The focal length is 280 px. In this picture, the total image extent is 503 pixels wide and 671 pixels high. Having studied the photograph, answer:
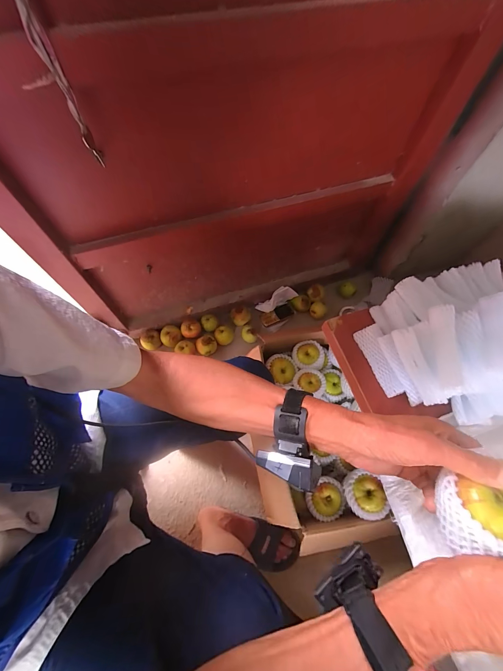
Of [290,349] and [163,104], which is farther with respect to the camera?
[290,349]

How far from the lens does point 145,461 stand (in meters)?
0.470

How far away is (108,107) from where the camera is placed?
39.9 centimetres

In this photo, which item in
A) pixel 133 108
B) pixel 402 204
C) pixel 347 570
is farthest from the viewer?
pixel 402 204

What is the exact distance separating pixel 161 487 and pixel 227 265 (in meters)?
0.647

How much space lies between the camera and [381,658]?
0.211 meters

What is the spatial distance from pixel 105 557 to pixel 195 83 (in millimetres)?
676

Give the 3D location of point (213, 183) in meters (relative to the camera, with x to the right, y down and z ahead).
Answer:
(-0.080, -0.323, 0.590)

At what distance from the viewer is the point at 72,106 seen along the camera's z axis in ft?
1.224

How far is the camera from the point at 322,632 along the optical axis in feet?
0.783

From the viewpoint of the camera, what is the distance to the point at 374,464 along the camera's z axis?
0.959 ft

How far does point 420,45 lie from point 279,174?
291 millimetres

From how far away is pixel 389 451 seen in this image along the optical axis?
0.263 m

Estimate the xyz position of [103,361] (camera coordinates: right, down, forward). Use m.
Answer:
(-0.152, 0.027, 0.284)

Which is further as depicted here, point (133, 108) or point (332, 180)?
point (332, 180)

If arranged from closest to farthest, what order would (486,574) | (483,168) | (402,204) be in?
(486,574) < (483,168) < (402,204)

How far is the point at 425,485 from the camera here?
30.6 centimetres

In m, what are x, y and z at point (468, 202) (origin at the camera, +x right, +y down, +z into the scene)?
(0.603, -0.368, 0.770)

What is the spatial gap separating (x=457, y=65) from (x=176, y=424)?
0.805 m

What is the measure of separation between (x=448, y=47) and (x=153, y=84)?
0.514 m

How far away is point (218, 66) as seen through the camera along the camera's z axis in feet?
1.416

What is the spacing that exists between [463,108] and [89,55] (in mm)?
724

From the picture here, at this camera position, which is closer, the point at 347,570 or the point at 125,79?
the point at 347,570
